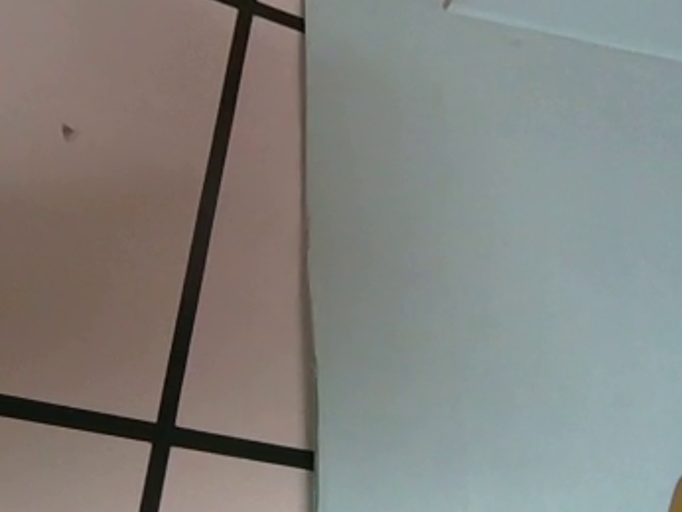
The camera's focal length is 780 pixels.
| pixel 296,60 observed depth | 0.19m. |
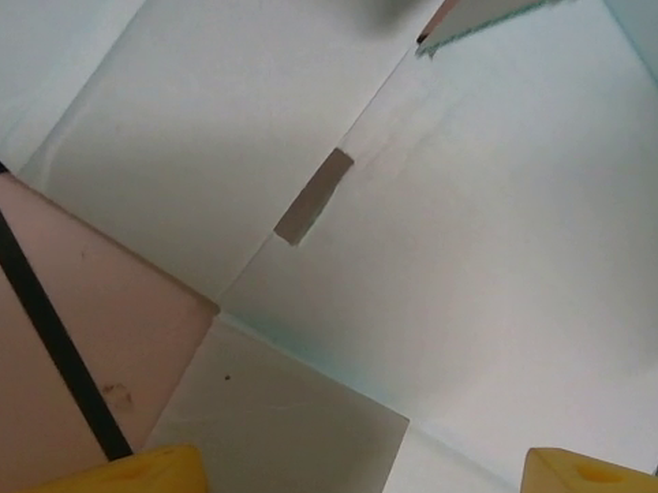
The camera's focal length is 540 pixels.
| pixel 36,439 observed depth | 0.09m. |
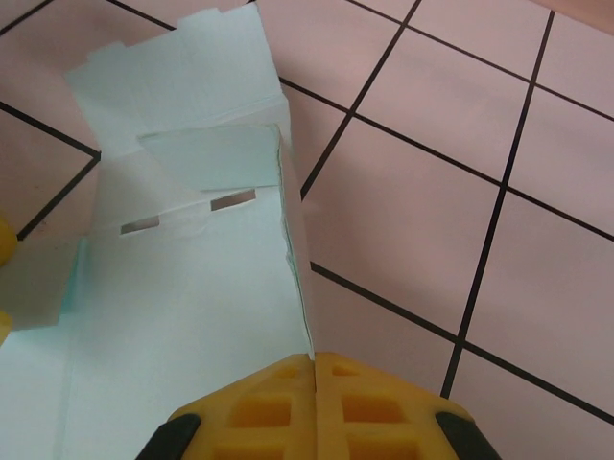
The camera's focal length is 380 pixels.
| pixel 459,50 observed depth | 0.27m. |
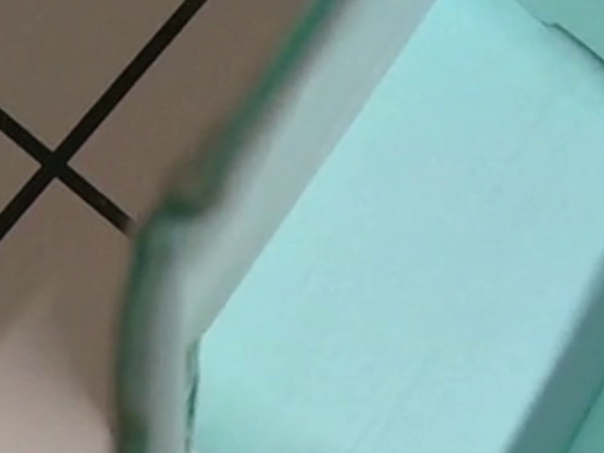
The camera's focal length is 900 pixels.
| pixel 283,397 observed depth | 0.21m. |
